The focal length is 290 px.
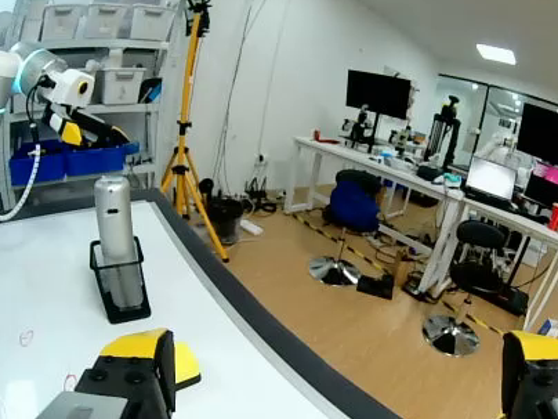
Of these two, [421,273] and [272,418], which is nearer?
[272,418]

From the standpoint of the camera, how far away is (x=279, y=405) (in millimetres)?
280

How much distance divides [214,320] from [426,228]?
3.161 meters

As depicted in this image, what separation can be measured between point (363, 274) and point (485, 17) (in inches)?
126.51

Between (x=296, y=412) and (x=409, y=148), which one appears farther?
(x=409, y=148)

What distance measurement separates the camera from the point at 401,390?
3.473 feet

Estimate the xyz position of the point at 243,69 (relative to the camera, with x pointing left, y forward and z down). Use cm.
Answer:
(39.0, 258.8, -133.2)

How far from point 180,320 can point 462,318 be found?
161.8 cm

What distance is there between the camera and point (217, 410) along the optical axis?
0.265m

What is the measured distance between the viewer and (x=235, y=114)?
8.927 ft

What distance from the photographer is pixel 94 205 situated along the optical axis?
696mm

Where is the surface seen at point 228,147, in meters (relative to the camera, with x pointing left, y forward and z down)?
(0.510, 2.812, -0.604)

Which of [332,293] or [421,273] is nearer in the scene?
[332,293]

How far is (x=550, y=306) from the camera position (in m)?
1.565

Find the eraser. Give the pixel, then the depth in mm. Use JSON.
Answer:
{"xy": [184, 362], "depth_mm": 294}

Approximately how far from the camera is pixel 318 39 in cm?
293.7

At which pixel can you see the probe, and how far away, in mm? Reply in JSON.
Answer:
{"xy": [113, 216], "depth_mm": 326}

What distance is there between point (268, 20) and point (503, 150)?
2.630 m

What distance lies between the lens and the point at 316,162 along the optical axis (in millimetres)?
2800
